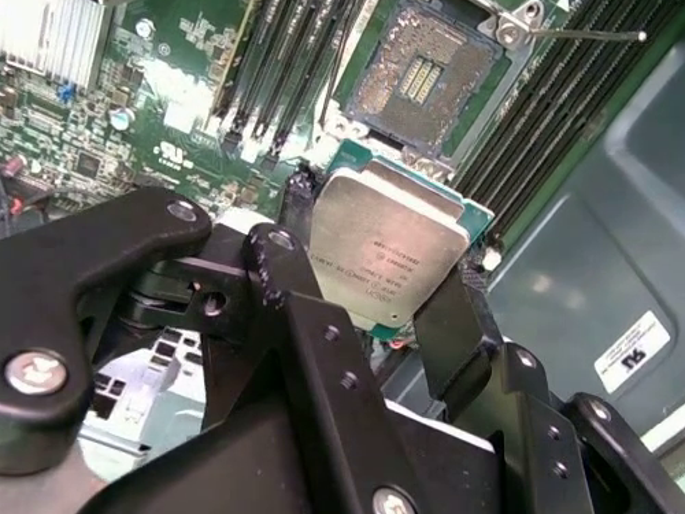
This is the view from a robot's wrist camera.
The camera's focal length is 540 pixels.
1. need distance the spot at pixel (239, 294) to the spot at pixel (154, 463)
(Unit: meters) No need to be exact. Return JSON.
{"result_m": 0.05}
2. What's the range from the camera to the spot at pixel (345, 350) (meters)? No need to be exact. Return JSON.
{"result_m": 0.08}
3. How far into the scene is the spot at pixel (299, 28), counting from the camera (meters)? No need to be exact. Return JSON.
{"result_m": 0.24}
4. The spot at pixel (571, 241) is how far from the camera (meters)? No need to be exact. Return JSON.
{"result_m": 0.25}
5. Which is nearer to us in this shot, the spot at pixel (239, 294) or the spot at pixel (154, 463)? Return JSON.
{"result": "spot at pixel (154, 463)"}
